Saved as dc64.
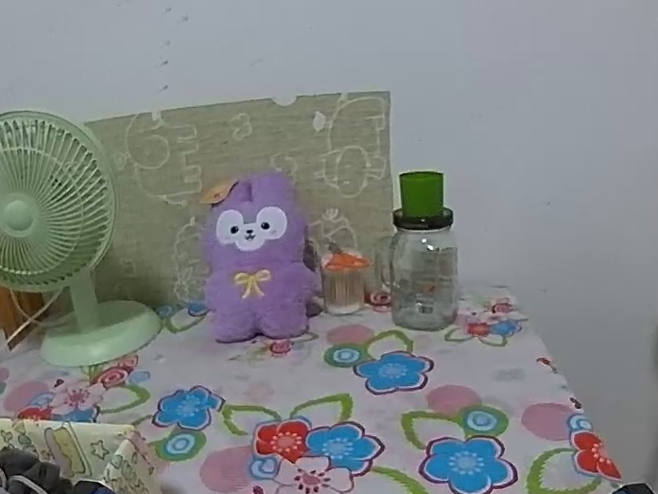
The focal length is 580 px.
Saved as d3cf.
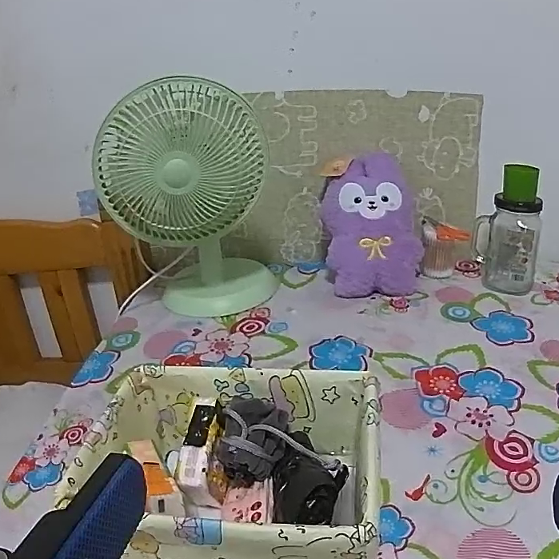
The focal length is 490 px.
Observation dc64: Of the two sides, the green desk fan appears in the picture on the left.
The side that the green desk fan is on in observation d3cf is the left.
